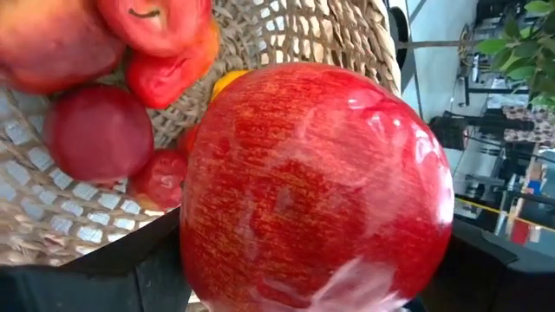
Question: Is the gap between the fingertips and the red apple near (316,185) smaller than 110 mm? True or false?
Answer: True

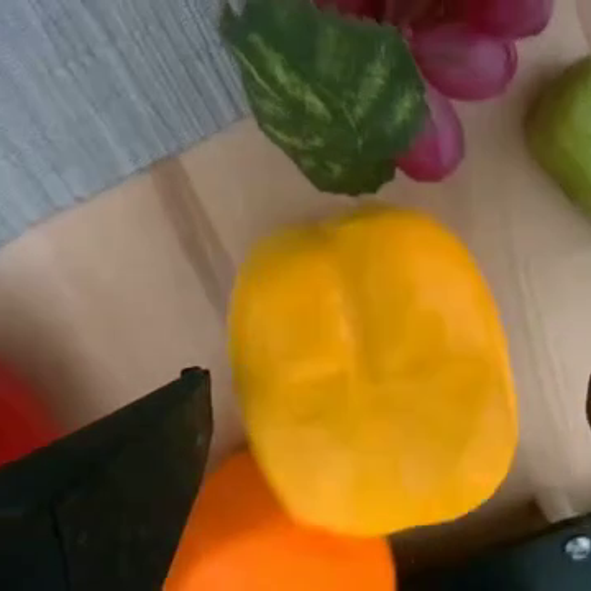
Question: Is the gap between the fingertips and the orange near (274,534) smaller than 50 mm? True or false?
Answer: False

